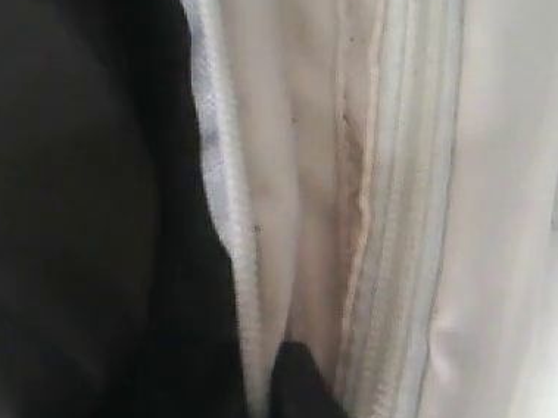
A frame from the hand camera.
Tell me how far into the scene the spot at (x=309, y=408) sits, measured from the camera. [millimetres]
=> 93 millimetres
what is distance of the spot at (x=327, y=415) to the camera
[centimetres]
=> 9.1 centimetres
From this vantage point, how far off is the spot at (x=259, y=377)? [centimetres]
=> 10.1 centimetres
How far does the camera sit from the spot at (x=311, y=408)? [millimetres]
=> 93 millimetres
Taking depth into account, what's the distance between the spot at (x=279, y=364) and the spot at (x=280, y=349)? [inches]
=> 0.3 inches
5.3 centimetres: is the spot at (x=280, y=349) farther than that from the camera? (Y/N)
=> Y
